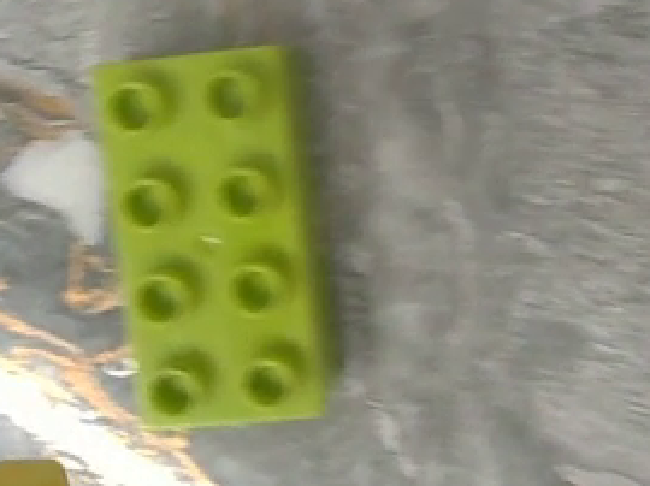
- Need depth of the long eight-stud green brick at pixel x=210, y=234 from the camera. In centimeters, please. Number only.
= 16.1
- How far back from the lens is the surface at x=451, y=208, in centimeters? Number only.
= 17.4
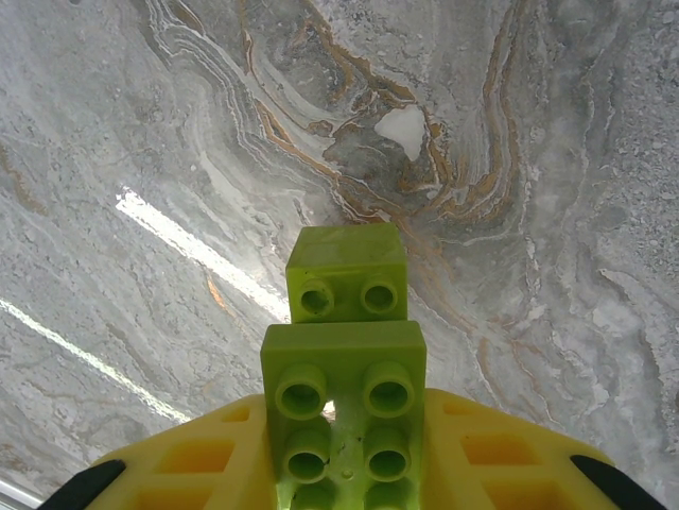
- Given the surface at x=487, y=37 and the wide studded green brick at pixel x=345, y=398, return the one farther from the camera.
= surface at x=487, y=37
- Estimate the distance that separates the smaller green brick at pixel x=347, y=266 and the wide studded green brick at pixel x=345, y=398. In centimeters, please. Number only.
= 2.8
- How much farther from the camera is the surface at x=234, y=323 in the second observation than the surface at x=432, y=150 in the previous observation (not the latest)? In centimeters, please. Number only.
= 2.8
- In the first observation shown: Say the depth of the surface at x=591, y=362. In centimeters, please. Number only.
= 17.6
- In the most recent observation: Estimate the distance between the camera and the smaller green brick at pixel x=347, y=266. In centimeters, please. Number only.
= 9.1
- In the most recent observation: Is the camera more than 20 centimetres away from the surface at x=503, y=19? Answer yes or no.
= no
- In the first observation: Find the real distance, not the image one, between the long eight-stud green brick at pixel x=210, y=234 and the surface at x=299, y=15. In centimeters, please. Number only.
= 4.4
